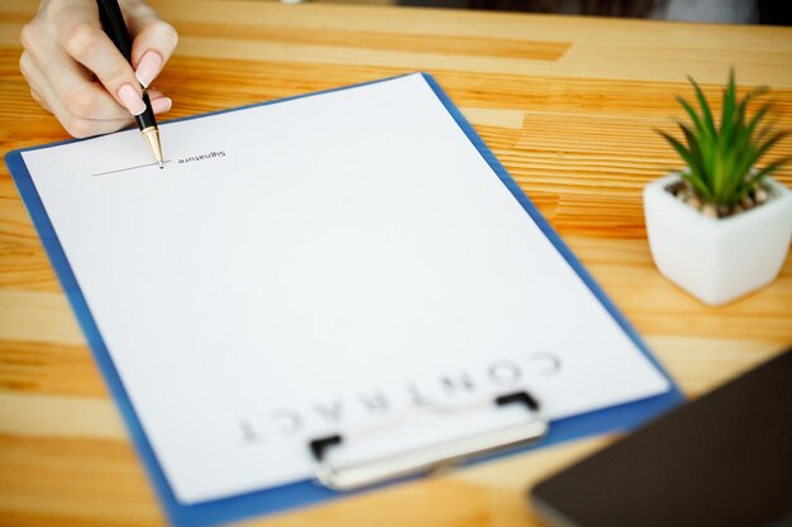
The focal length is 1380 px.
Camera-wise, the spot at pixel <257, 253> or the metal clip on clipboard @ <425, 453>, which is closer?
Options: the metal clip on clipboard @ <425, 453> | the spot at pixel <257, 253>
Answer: the metal clip on clipboard @ <425, 453>
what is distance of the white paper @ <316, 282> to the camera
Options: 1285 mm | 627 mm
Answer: 627 mm
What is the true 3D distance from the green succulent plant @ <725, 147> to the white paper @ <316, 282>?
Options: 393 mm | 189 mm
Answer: 189 mm
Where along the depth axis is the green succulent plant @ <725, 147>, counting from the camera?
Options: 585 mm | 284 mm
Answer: 585 mm
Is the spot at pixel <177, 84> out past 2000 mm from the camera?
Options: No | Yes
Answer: No
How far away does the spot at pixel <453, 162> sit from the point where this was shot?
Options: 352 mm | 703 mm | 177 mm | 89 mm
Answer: 703 mm
